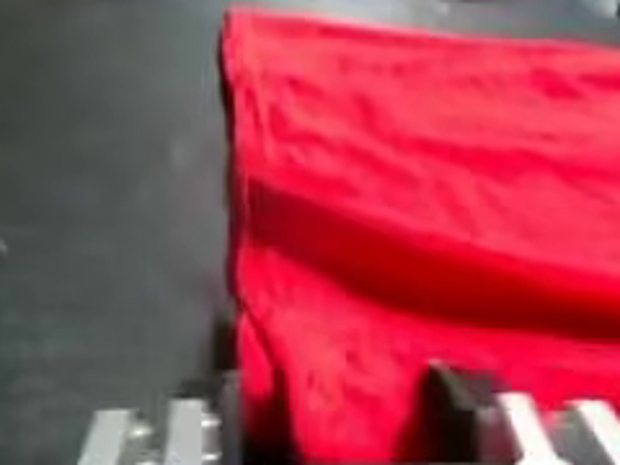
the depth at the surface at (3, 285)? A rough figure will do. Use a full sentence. From where the picture was taken, the surface at (3, 285) is about 258mm away.
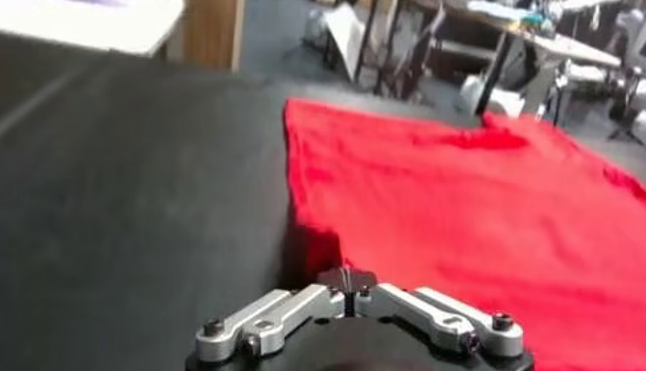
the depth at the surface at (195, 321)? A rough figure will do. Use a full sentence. From where the picture was taken, the surface at (195, 321) is about 270mm away.
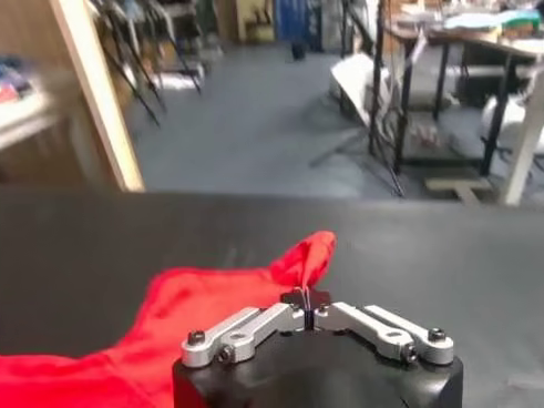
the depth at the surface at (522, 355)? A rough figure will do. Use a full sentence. From where the picture was taken, the surface at (522, 355) is about 208mm away.
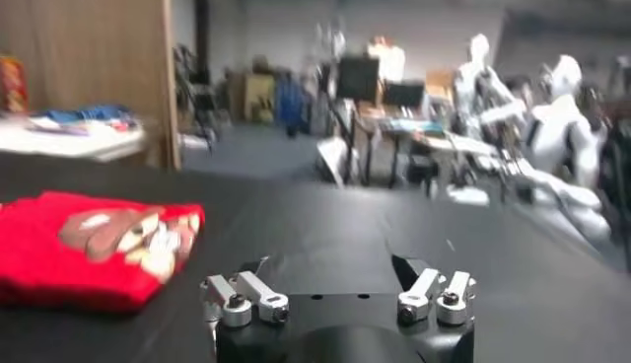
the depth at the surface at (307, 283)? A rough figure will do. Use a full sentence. From where the picture was taken, the surface at (307, 283) is about 405mm away.
